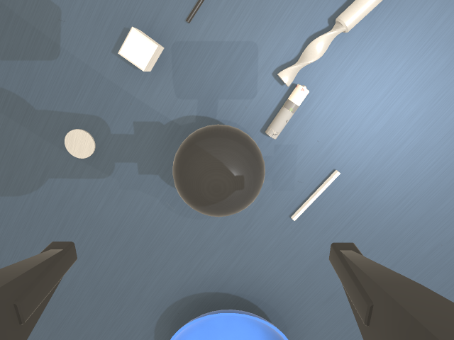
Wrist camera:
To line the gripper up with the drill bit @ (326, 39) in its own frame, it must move 9.1 cm up.
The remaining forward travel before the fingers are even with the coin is 13.1 cm.
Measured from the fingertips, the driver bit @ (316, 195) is 15.6 cm away.
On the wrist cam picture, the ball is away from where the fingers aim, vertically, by 1.2 cm up.
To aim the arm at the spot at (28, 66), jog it 14.3 cm left and 7.4 cm up.
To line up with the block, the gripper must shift left.
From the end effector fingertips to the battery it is 13.9 cm.
